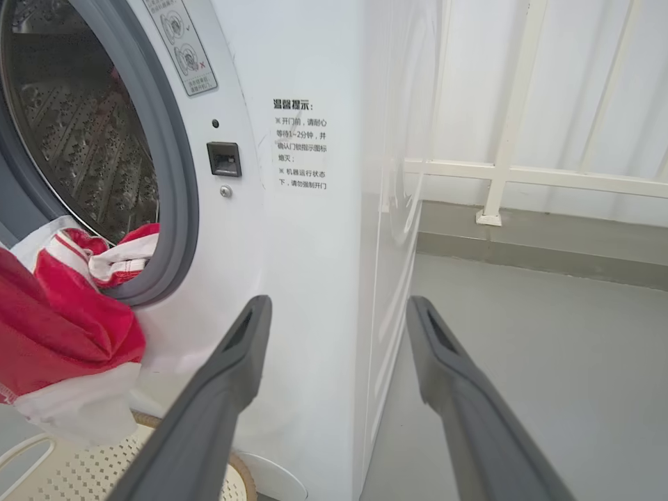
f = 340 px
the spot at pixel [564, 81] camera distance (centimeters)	102.0
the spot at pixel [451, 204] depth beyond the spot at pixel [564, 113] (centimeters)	22.8
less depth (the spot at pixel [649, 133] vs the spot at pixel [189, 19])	spot at pixel [189, 19]
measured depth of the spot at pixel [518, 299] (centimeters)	89.9
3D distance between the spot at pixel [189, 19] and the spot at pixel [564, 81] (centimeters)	116.6
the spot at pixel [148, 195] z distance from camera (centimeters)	67.7
